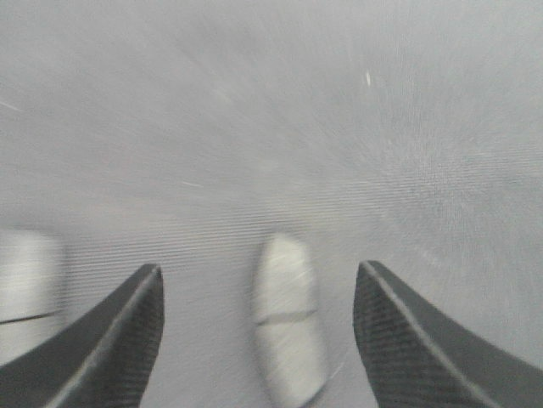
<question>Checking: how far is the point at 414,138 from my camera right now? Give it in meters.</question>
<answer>0.358 meters</answer>
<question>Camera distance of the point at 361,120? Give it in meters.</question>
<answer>0.363 meters</answer>
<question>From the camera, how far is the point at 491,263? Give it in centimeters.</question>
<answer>31.1 centimeters</answer>
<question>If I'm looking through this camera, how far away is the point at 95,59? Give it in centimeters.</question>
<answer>36.8 centimeters</answer>
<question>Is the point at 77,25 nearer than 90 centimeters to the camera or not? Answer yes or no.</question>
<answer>yes</answer>
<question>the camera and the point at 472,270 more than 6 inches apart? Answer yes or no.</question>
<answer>yes</answer>
